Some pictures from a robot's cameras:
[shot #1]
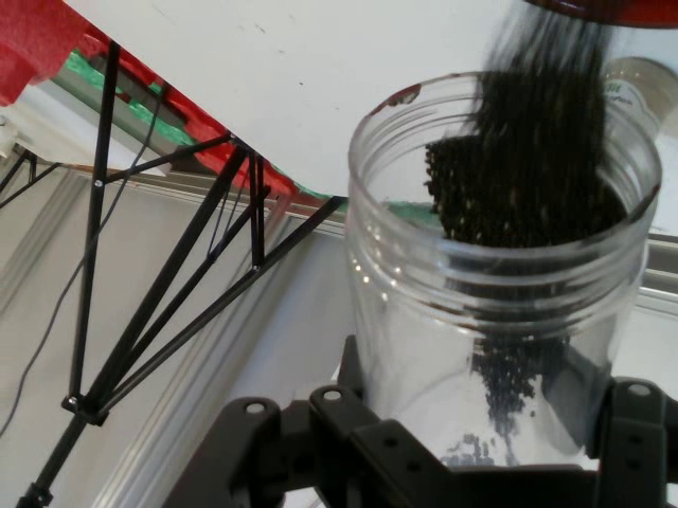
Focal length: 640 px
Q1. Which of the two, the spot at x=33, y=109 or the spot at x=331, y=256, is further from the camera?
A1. The spot at x=33, y=109

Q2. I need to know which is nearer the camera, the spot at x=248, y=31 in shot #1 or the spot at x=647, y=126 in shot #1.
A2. The spot at x=647, y=126 in shot #1

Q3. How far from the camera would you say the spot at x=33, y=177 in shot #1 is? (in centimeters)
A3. 315.0 cm

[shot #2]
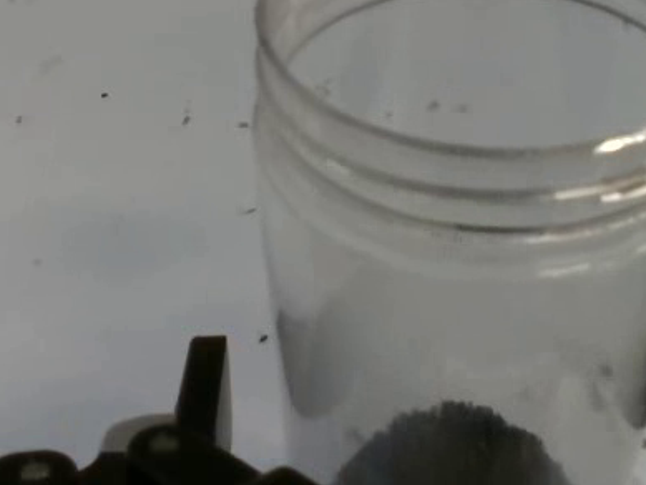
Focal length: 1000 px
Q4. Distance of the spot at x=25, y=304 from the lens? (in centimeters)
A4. 33.8 cm

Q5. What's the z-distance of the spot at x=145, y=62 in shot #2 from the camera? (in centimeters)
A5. 43.3 cm

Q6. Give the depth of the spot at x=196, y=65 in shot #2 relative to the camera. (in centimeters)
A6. 43.0 cm

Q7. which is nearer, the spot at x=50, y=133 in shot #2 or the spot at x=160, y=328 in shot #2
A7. The spot at x=160, y=328 in shot #2

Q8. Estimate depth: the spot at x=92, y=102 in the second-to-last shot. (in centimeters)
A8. 125.1 cm

